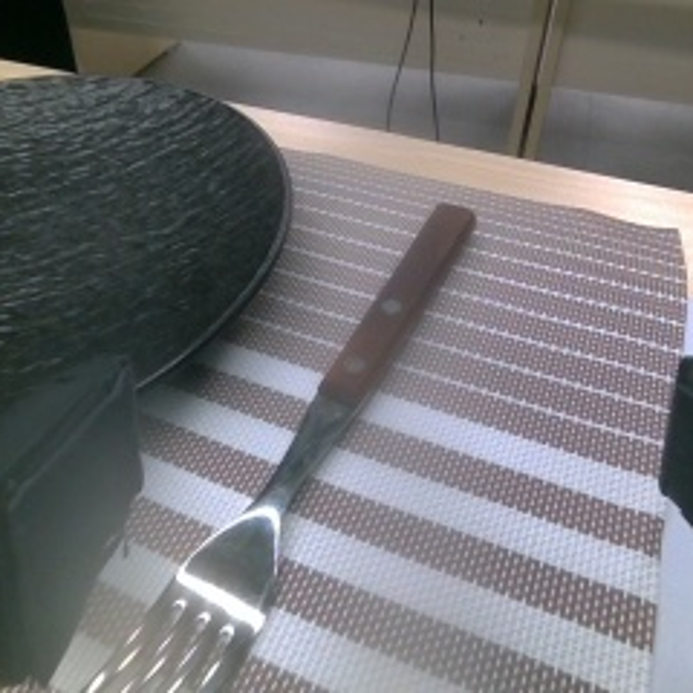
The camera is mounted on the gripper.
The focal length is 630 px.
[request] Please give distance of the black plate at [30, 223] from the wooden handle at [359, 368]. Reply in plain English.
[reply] From the black plate at [30, 223] to the wooden handle at [359, 368] it is 14 cm.
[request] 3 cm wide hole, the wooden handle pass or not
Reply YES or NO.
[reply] YES
